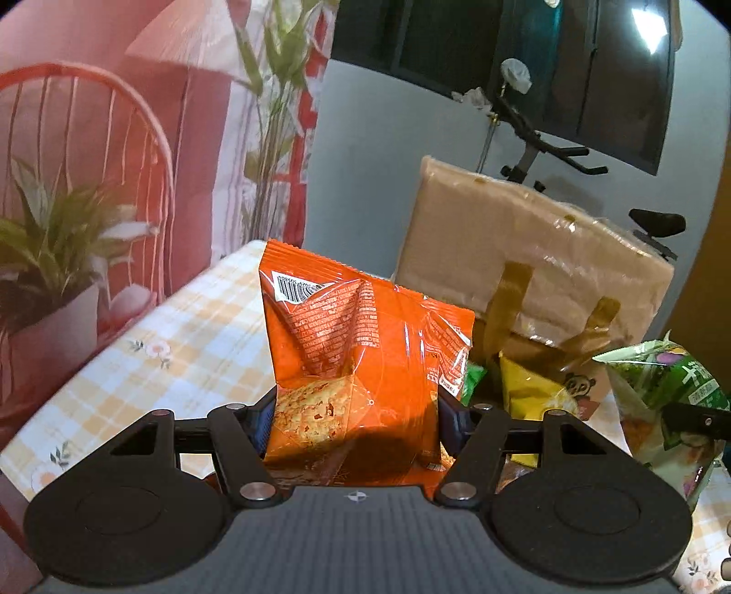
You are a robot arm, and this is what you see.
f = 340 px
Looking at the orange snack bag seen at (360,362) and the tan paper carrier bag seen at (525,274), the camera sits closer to the orange snack bag.
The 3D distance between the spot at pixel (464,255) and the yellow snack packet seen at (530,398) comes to 148 mm.
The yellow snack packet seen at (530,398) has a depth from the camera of 283 mm.
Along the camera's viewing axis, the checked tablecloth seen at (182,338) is 354 mm out.
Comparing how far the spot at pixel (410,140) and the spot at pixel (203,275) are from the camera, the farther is the spot at pixel (410,140).
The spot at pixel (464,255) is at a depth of 301 mm.
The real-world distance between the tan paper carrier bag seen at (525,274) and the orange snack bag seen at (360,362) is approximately 232 mm.
